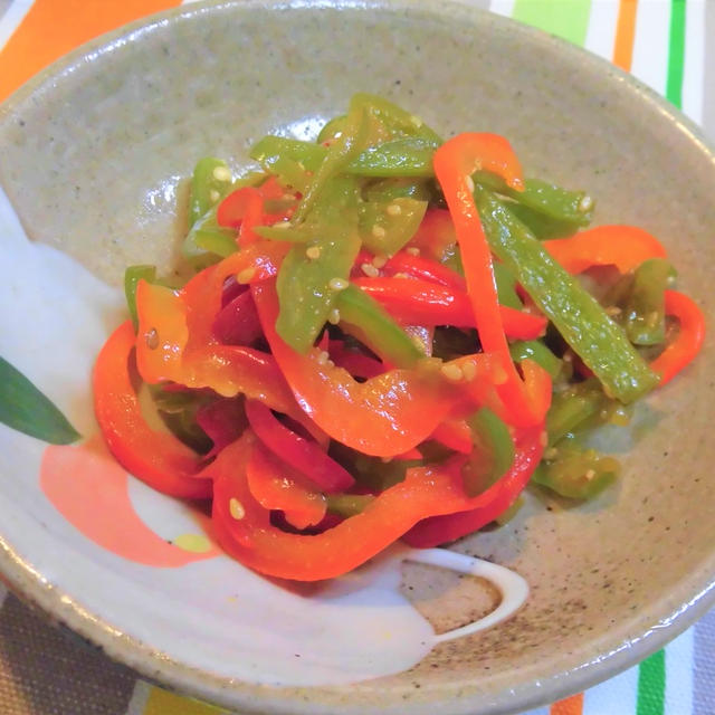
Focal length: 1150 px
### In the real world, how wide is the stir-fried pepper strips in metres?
0.105 meters

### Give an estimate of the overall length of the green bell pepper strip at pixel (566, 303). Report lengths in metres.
0.050 meters

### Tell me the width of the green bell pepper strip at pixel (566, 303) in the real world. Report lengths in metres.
0.009 meters

